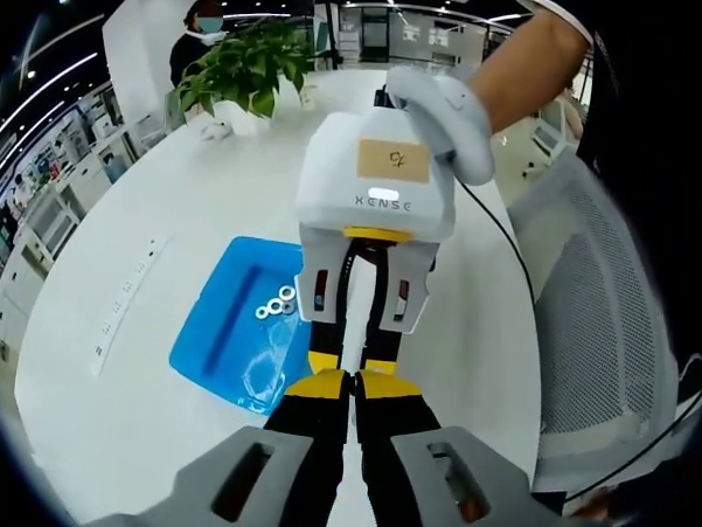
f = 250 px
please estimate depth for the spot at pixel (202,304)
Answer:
220 mm.
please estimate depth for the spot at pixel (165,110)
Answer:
1433 mm.
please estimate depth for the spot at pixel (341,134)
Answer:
86 mm.
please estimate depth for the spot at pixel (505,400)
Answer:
191 mm.
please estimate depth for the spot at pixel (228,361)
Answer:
226 mm.
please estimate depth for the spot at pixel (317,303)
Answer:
157 mm.
